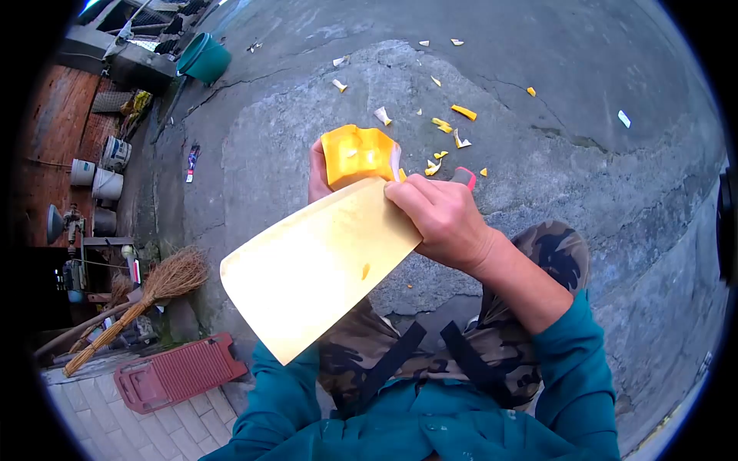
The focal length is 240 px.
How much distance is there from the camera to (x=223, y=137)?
0.810 metres

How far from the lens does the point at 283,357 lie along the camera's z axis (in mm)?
116

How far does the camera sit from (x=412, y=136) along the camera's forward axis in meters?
0.605

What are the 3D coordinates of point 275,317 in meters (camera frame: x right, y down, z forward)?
(-0.060, 0.054, 0.127)

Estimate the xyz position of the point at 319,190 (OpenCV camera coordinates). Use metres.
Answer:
(-0.063, -0.043, 0.262)

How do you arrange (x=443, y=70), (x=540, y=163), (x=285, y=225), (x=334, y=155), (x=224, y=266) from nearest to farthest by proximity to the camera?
1. (x=224, y=266)
2. (x=285, y=225)
3. (x=334, y=155)
4. (x=540, y=163)
5. (x=443, y=70)

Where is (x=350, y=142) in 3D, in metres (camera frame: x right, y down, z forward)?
(-0.026, -0.091, 0.239)

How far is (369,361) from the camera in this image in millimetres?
330

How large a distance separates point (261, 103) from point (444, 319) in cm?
99.3

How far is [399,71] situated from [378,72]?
0.070 meters

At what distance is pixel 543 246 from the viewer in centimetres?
25.6

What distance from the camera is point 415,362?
0.326 m

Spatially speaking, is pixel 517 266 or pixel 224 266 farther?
pixel 517 266

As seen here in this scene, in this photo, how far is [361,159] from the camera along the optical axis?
0.234m

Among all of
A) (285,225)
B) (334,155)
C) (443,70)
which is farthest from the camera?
(443,70)

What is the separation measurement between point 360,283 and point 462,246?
3.84 inches

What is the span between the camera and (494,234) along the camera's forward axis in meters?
0.221

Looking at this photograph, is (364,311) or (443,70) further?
(443,70)

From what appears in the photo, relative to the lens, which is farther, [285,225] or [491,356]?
[491,356]

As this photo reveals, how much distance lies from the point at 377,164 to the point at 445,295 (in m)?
0.447

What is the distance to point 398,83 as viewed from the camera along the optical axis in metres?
0.616

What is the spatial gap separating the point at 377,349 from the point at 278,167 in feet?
2.079

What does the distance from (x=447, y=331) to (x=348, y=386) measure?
18.9 cm
